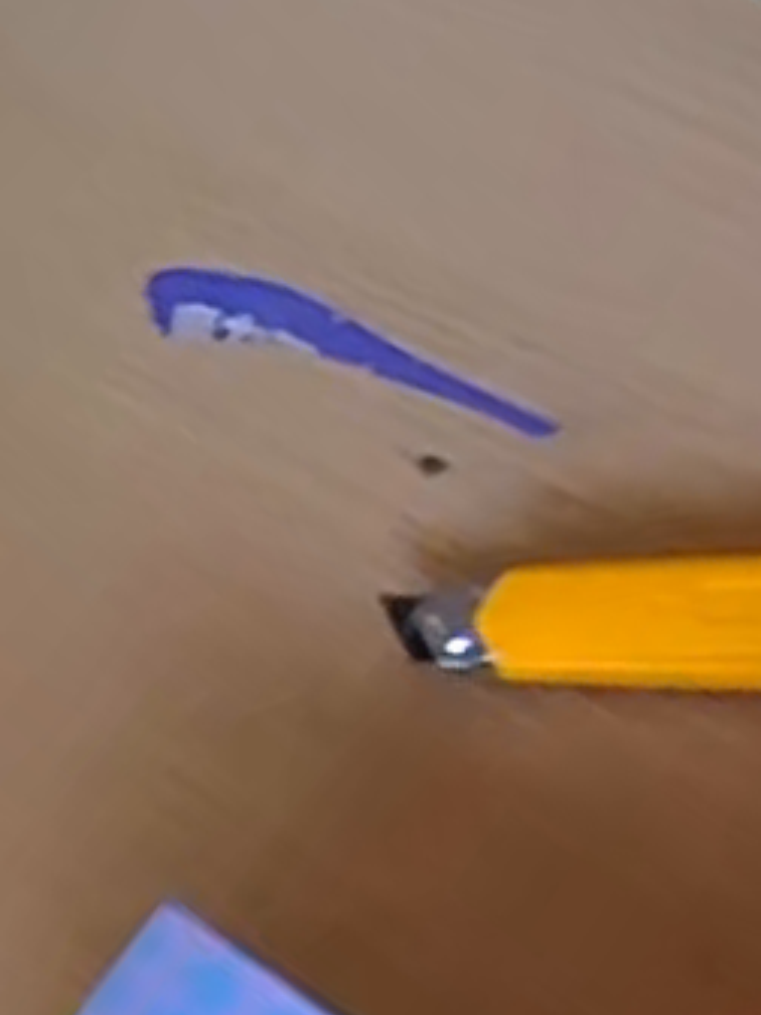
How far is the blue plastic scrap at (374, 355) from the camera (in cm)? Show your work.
Opposite edges: (148, 306), (551, 419)
True size ≈ 11.3 cm
Size in the image = √((551 − 148)² + (419 − 306)²) = 419 px
Focal length ≈ 1770 px
Distance = focal length × true size ÷ size in the image = 1770 × 11.3 ÷ 419 = 47.7 cm
